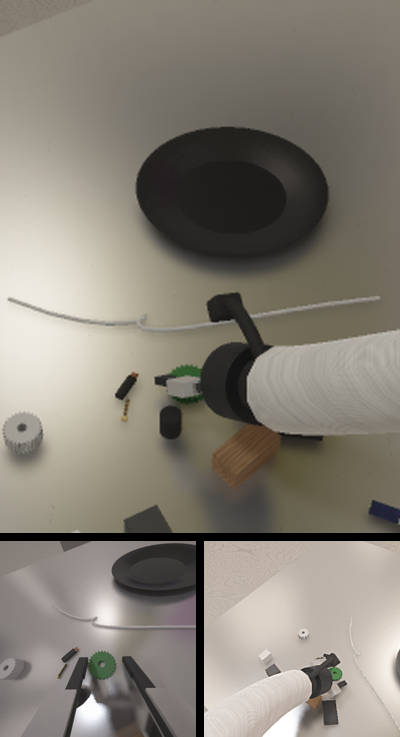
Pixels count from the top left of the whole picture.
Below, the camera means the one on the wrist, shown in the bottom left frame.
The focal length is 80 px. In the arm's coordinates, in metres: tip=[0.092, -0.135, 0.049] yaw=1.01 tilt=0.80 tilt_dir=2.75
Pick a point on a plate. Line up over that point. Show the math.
Plate: at (157, 567)
Going straight down, the gripper lands at: (105, 659)
Offset right in the picture ≈ 0.176 m
Offset up in the picture ≈ 0.270 m
Picture right, in the arm's axes = (cos(yaw), sin(yaw)) = (cos(1.01), sin(1.01)) = (0.532, 0.847)
Picture up, in the arm's axes = (-sin(yaw), cos(yaw)) = (-0.847, 0.532)
Move = offset right × picture right + offset up × picture up = 0.176 × (0.532, 0.847) + 0.270 × (-0.847, 0.532) = (-0.135, 0.293) m
Target = tip + move = (0.092, -0.135) + (-0.135, 0.293) = (-0.043, 0.158) m
Distance to move = √((-0.135)² + 0.293²) = 0.323 m
Lined up before the move (within 0.02 m)? 0.323 ≥ 0.02, so no
